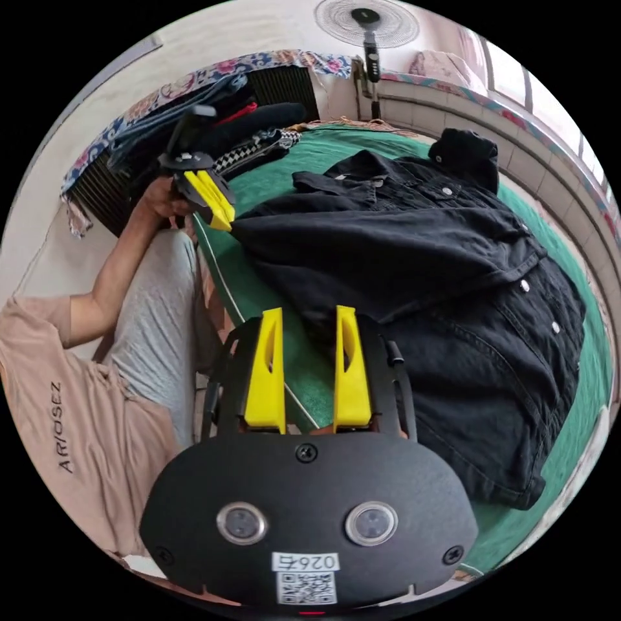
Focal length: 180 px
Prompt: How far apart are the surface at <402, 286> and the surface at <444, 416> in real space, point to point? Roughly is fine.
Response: Measured in 3D, the distance from the surface at <402, 286> to the surface at <444, 416> is 32 cm.

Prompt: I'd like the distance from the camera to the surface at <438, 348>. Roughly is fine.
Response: The z-distance from the camera to the surface at <438, 348> is 35 cm.

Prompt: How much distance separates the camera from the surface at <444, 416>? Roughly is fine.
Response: The range from the camera to the surface at <444, 416> is 30 cm.

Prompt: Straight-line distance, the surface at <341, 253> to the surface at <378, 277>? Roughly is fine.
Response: The distance separating the surface at <341, 253> and the surface at <378, 277> is roughly 11 cm.

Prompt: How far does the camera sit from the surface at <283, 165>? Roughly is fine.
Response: The surface at <283, 165> has a depth from the camera of 88 cm.

